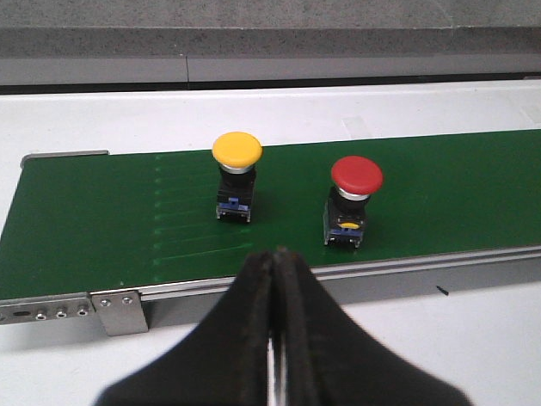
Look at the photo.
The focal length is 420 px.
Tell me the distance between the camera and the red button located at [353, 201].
~318 millimetres
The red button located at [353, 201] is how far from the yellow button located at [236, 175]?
~92 millimetres
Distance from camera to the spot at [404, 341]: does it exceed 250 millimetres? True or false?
true
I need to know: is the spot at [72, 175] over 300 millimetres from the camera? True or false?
true
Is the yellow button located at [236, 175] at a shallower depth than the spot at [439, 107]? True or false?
true
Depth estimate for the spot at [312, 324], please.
~80 millimetres
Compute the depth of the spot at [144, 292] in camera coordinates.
~326 millimetres
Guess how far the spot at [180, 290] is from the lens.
~334 millimetres
